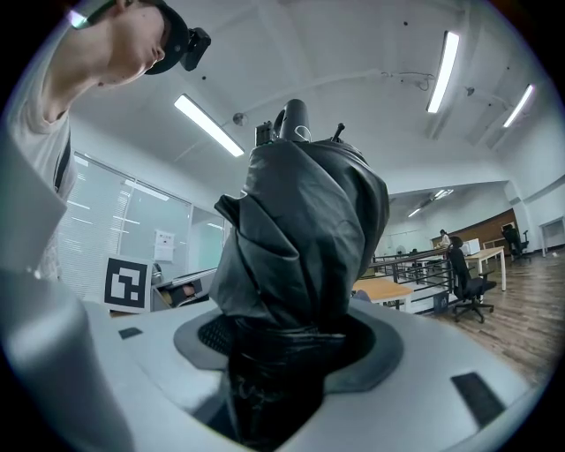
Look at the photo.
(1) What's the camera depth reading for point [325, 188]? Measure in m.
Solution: 0.07
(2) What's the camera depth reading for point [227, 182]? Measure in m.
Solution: 3.12
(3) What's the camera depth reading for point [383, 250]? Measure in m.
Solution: 4.59
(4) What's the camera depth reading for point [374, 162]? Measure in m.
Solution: 2.43
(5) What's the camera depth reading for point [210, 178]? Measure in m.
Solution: 2.80
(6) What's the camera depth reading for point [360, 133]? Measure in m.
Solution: 2.32
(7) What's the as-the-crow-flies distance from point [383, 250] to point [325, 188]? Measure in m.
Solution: 6.10
